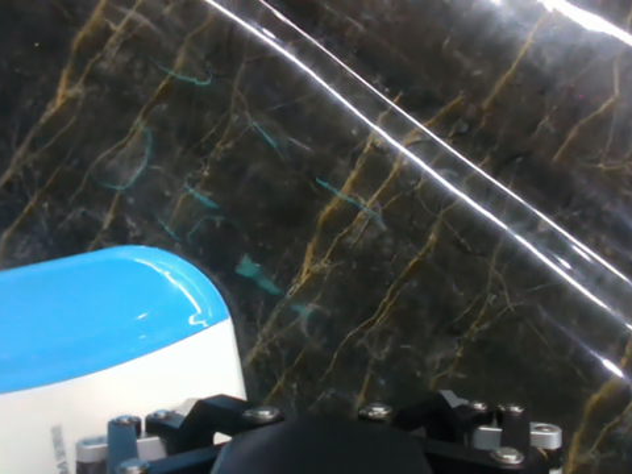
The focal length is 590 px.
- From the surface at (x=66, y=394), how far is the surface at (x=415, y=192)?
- 17.4 cm.
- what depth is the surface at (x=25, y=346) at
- 25.5 cm.
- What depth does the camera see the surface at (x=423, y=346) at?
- 27.4 cm.
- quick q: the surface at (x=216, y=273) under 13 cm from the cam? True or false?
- False.
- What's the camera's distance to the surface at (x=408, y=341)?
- 27.4 cm.
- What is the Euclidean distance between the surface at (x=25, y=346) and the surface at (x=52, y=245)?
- 5.3 cm.
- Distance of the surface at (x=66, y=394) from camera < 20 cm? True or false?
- False.
